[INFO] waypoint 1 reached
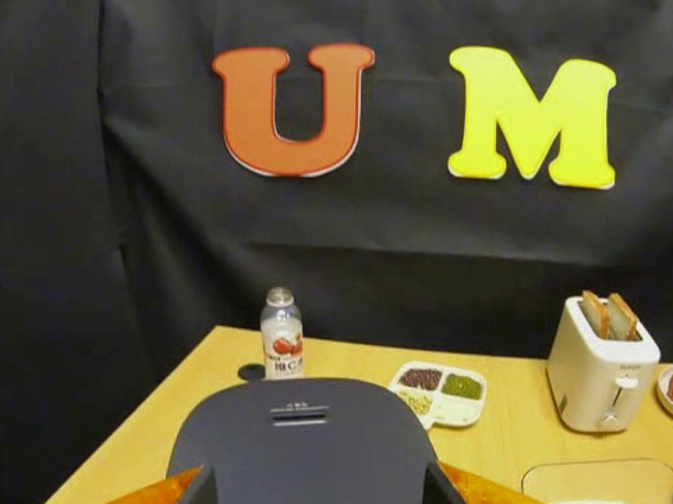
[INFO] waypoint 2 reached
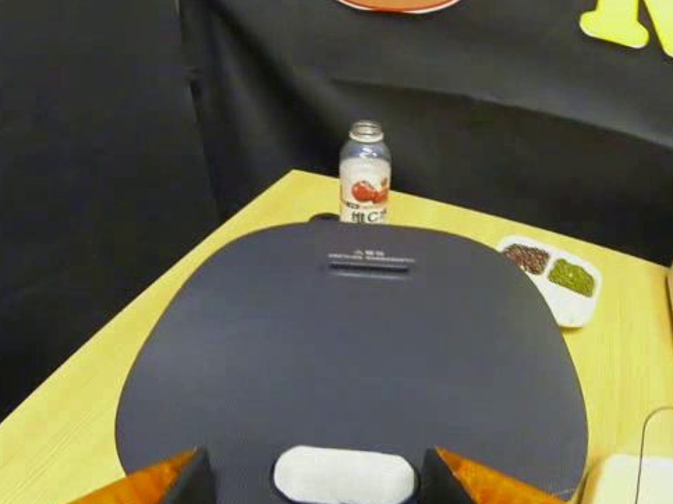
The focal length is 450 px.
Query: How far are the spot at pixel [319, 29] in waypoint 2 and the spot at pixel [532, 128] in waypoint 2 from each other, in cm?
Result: Looks like 40 centimetres.
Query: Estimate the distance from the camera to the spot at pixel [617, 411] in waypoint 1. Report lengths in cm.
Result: About 50 centimetres.
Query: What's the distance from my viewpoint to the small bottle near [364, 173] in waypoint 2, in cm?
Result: About 49 centimetres.
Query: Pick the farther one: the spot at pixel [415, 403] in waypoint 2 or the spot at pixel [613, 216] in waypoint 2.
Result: The spot at pixel [613, 216] in waypoint 2 lies farther out.
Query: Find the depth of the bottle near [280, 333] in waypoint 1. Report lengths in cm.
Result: The depth is 61 centimetres.
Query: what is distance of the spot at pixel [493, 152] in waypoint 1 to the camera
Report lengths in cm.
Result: 80 centimetres or so.
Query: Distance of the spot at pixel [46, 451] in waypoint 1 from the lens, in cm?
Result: Roughly 75 centimetres.
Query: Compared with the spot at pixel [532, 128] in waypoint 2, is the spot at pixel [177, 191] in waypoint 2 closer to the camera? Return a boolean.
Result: False
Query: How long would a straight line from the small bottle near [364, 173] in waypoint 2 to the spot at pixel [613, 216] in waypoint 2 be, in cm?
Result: 48 centimetres or so.
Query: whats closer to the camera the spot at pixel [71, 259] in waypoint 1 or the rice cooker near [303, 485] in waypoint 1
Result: The rice cooker near [303, 485] in waypoint 1 is closer.
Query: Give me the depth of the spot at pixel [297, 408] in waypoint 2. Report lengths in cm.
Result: Roughly 18 centimetres.
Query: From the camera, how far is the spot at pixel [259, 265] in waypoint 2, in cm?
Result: The depth is 26 centimetres.
